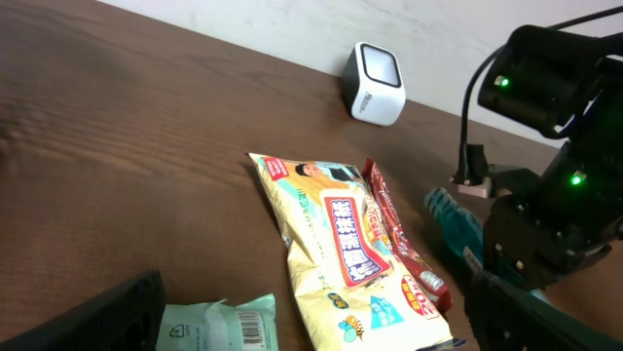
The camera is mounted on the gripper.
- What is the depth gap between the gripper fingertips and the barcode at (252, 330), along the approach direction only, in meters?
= 0.067
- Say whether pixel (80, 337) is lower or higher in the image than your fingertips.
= lower
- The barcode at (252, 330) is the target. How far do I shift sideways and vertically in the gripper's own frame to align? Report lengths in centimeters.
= left 3.8; down 10.5
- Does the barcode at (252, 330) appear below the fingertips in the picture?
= yes
